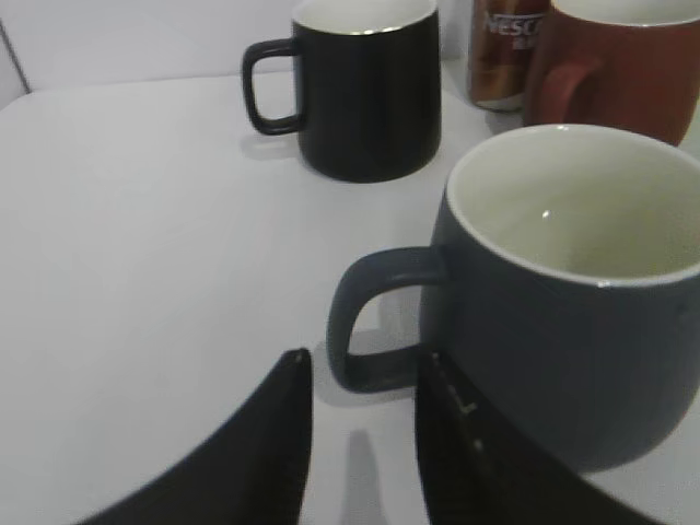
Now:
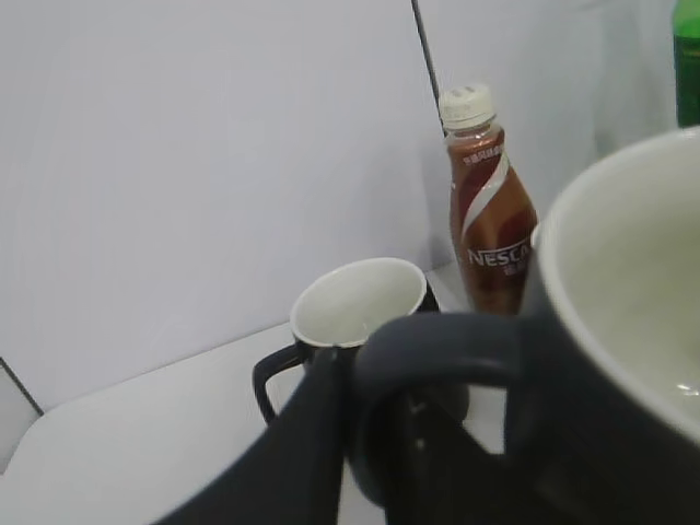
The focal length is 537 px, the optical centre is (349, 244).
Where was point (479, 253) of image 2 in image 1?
[495, 17]
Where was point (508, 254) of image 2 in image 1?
[522, 24]
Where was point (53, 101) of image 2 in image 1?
out of view
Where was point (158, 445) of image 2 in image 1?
[137, 132]
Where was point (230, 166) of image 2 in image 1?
out of view
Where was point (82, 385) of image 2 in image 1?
[72, 75]
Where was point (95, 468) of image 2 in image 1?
[74, 137]
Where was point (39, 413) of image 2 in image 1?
[27, 91]
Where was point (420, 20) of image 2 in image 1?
out of view
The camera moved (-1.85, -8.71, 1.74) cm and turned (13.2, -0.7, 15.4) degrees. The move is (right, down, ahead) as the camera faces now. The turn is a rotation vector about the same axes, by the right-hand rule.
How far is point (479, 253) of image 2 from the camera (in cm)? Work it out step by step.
Same point in image 1: (495, 17)
Lens distortion: small
Without the rotation = (495, 17) rotated by (-13.2, 0.7, -15.4) degrees = (446, 122)
Parallax in y = 122 - 253 = -131 px
Pixels from centre = 122 - 244 = -122 px
Depth = (focal length × move down - pixels from centre × move ahead) / parallax = (537 × (-8.71) - (-122) × 1.74) / (-131) = (-4677.27 - (-212.28)) / (-131) = -4464.99 / (-131) = 34.1 cm
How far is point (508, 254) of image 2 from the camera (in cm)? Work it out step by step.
Same point in image 1: (522, 24)
Lens distortion: small
Without the rotation = (522, 24) rotated by (-13.2, 0.7, -15.4) degrees = (472, 121)
Parallax in y = 121 - 254 = -133 px
Pixels from centre = 121 - 244 = -123 px
Depth = (focal length × move down - pixels from centre × move ahead) / parallax = (537 × (-8.71) - (-123) × 1.74) / (-133) = (-4677.27 - (-214.02)) / (-133) = -4463.25 / (-133) = 33.6 cm
